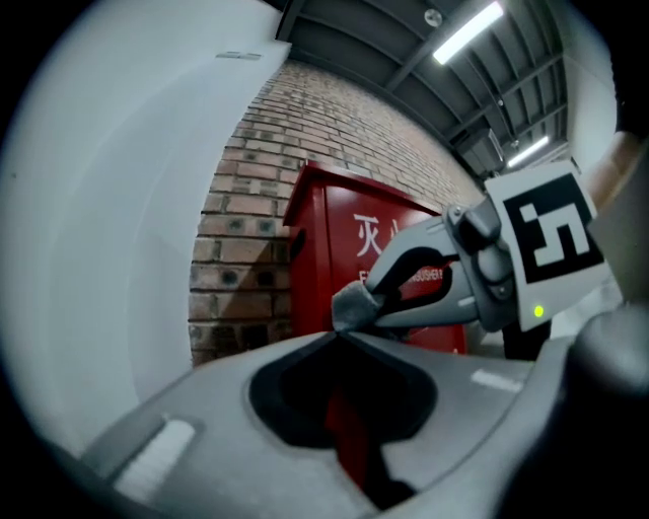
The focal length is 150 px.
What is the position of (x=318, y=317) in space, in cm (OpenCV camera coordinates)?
(-1.1, 6.1, 15.0)

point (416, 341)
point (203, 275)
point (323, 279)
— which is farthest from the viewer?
point (203, 275)

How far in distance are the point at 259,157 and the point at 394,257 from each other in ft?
1.568

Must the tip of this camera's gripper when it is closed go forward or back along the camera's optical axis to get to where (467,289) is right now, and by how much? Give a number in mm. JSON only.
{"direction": "back", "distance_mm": 19}

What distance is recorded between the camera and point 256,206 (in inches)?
13.70

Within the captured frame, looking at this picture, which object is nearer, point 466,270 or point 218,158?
point 466,270

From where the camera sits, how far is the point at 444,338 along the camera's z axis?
0.708 ft

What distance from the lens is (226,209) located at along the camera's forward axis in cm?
31.5

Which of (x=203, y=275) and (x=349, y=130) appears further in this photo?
(x=349, y=130)

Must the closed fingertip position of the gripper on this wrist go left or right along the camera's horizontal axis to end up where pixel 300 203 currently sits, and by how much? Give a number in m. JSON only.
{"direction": "left", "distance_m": 0.056}

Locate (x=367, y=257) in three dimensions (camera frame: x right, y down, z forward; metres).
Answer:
(0.047, 0.000, 0.187)

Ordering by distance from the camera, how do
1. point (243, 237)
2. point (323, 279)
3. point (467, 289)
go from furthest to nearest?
1. point (243, 237)
2. point (323, 279)
3. point (467, 289)

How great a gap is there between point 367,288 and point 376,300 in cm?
1.9

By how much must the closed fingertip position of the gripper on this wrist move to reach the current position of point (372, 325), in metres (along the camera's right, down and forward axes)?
(0.030, 0.007, 0.018)

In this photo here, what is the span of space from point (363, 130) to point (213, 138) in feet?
2.514

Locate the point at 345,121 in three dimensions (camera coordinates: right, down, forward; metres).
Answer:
(0.083, -0.736, 0.658)

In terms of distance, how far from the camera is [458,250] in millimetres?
98

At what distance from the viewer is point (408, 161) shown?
811 mm

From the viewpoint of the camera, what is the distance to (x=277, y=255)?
34.0 cm

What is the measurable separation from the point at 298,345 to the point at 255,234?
308mm

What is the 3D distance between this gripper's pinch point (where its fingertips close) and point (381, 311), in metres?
0.042

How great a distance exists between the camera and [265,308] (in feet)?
0.976

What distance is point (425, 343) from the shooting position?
0.632 feet

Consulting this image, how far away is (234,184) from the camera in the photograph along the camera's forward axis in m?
0.337

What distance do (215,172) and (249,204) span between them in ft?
0.473

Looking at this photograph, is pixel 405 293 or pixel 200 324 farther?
pixel 200 324

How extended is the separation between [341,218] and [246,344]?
0.296 meters
